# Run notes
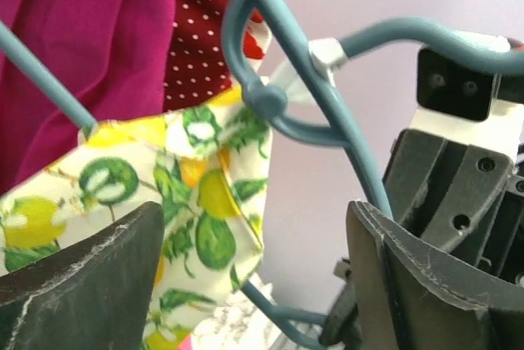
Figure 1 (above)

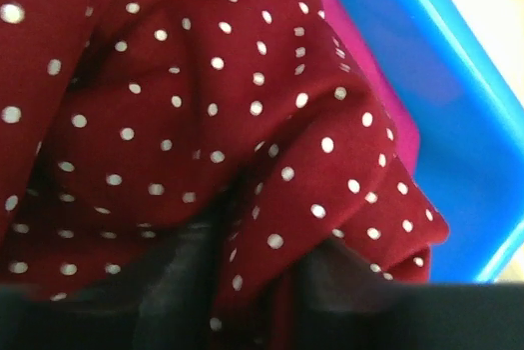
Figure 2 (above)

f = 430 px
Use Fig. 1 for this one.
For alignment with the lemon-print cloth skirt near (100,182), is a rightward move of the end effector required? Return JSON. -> {"estimate": false}
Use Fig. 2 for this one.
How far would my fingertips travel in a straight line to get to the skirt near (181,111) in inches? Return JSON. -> {"estimate_in": 1.8}
